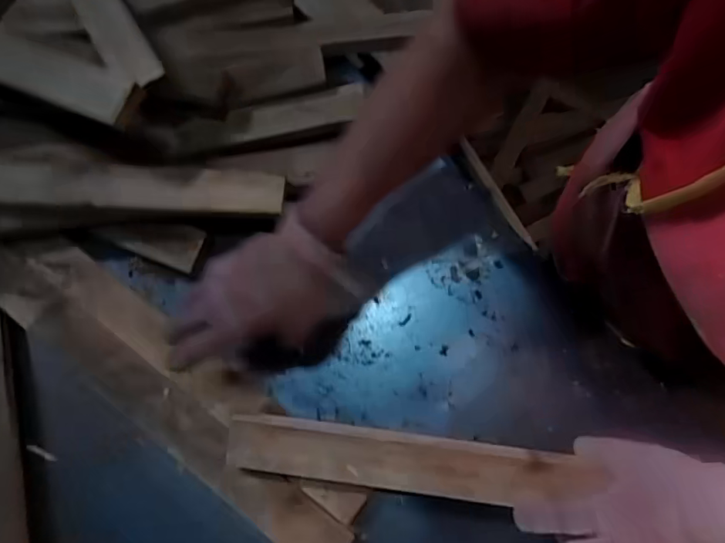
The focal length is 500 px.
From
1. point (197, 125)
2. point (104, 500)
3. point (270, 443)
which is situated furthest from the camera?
point (197, 125)

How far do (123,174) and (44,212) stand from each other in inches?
3.82

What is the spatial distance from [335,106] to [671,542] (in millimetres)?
529

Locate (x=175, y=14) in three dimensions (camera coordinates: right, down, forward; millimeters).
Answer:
(-234, -322, 626)

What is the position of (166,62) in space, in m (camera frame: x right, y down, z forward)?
(-0.233, -0.248, 0.594)

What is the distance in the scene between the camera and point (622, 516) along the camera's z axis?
396 millimetres

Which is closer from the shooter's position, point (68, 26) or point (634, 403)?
point (634, 403)

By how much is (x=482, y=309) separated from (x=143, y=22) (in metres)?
0.547

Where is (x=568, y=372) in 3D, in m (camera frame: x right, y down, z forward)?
(0.212, 0.104, 0.514)

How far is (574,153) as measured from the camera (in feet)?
4.419

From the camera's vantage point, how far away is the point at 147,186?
0.544m

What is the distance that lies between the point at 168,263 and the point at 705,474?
0.547 m

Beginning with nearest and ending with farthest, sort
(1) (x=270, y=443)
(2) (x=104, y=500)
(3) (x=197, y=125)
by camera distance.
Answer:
(1) (x=270, y=443)
(2) (x=104, y=500)
(3) (x=197, y=125)

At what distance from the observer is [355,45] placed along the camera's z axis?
0.621 m

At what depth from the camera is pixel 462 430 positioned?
1.680ft

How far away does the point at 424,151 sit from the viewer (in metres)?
0.412

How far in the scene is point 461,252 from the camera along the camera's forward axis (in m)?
0.561

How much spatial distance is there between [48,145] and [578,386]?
64.6cm

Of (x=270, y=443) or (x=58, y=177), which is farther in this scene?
(x=58, y=177)

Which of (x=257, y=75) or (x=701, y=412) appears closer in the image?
(x=701, y=412)

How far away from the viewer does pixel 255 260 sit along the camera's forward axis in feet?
1.458

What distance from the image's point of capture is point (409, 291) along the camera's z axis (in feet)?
1.806

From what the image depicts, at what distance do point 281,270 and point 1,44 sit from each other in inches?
16.46
